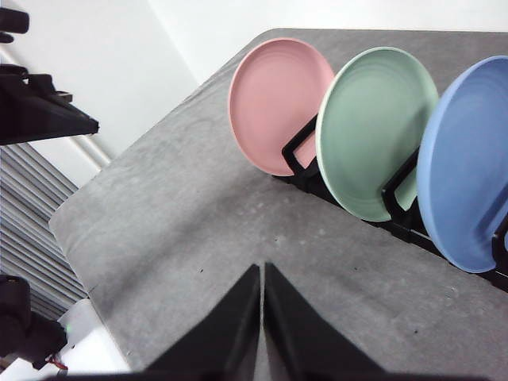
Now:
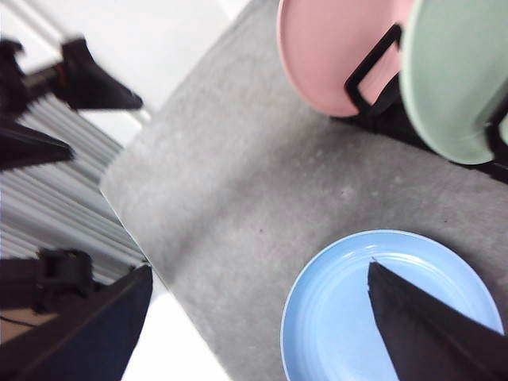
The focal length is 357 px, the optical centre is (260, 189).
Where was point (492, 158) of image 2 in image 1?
[390, 218]
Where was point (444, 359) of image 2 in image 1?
on the gripper
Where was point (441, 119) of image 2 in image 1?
[350, 183]
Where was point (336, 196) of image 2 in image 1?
[271, 242]
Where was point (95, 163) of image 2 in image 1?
[44, 203]
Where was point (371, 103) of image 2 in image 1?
[304, 167]
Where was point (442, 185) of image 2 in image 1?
[355, 238]
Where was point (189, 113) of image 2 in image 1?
[148, 161]
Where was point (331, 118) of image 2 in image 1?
[273, 177]
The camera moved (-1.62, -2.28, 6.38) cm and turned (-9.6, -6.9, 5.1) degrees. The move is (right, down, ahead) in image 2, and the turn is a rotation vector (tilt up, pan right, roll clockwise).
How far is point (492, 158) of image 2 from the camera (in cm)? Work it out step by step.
Match in image 1: (390, 218)
Lens distortion: small
With the camera's turn undone = (390, 218) rotated by (9.6, 6.9, -5.1) degrees = (441, 144)
Disparity in x = 441 - 492 = -51 px
Pixels from centre = 441 - 260 = 181 px
Depth = (focal length * move right - pixels from centre * move ahead) / disparity = (357 * (-1.62) - 181 * 6.38) / (-51) = (-578.34 - 1154.78) / (-51) = -1733.12 / (-51) = 34.0 cm
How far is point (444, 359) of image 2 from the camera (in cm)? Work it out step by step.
Match in image 1: it moves with the camera, so can't triangulate
Depth by eye ≈ 8.0 cm
